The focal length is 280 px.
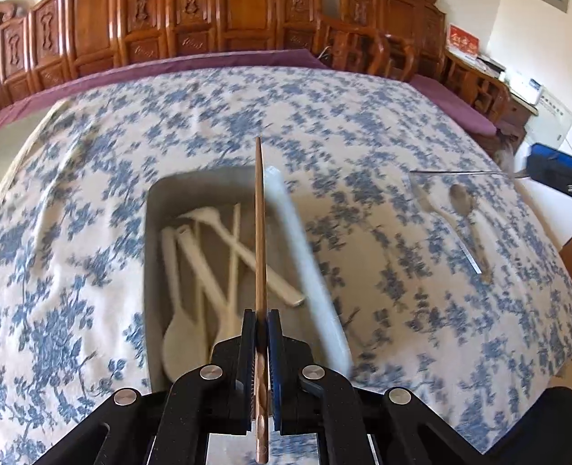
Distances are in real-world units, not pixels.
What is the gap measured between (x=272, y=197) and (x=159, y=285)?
0.137 m

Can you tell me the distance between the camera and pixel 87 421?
0.045 m

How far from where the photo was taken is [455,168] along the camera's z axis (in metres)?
0.428

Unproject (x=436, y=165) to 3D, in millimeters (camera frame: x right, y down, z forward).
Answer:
(258, -116, 416)

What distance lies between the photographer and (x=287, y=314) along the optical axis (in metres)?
0.225

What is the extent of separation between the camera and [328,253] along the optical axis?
0.270 metres

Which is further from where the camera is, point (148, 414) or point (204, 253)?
point (204, 253)

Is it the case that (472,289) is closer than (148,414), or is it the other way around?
(148,414)

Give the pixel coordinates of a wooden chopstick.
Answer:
[259, 231]

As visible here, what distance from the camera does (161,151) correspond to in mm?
339

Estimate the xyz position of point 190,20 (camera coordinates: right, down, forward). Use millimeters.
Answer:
(-383, -932, 894)

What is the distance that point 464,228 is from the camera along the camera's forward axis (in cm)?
32.8

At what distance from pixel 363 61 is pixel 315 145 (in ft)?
2.254

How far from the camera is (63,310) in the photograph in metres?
0.189

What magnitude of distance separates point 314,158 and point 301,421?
1.116ft

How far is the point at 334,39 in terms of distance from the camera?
3.122 feet

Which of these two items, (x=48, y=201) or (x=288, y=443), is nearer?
(x=288, y=443)

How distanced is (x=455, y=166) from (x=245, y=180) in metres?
0.399

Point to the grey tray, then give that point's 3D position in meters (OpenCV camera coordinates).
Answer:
[154, 258], at (-0.106, 0.020, 0.207)
